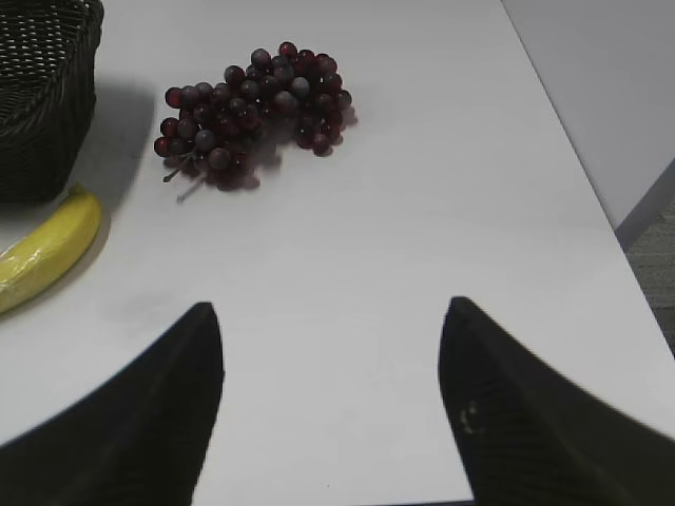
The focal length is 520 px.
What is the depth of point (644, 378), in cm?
35.1
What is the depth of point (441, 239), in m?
0.416
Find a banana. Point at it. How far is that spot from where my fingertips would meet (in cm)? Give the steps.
Where the fingertips would meet: at (334, 342), depth: about 12.1 cm
Banana: at (42, 254), depth: about 35.6 cm
Ahead = object depth - fingertip depth = 35.6 - 12.1 = 23.5 cm
Right of the fingertips: about -20.1 cm
Down from the fingertips: about -1.1 cm
Total distance = sqrt(ahead^2 + right^2 + down^2) = sqrt(23.5^2 + (-20.1)^2 + (-1.1)^2) = 30.9 cm
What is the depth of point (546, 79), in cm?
54.7
